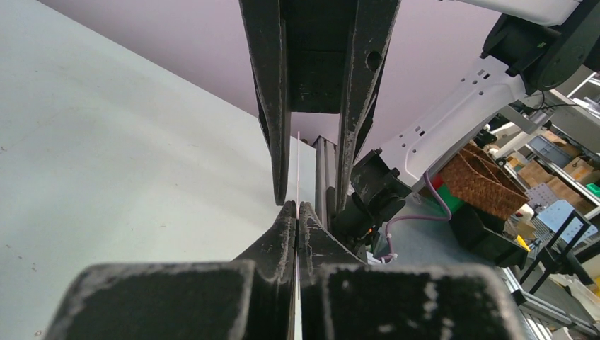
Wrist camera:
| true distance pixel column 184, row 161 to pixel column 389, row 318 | 47 cm |
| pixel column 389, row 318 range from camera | 3 cm |
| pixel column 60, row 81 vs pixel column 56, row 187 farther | Pixel column 60, row 81 |
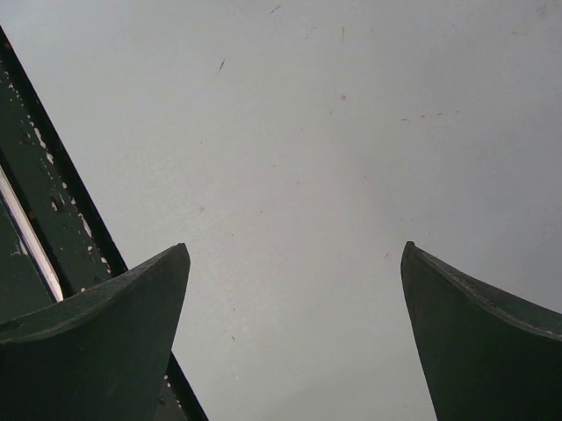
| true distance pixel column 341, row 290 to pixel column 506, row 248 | 15 cm |
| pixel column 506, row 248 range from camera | 31 cm |
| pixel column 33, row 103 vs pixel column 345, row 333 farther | Pixel column 33, row 103 |
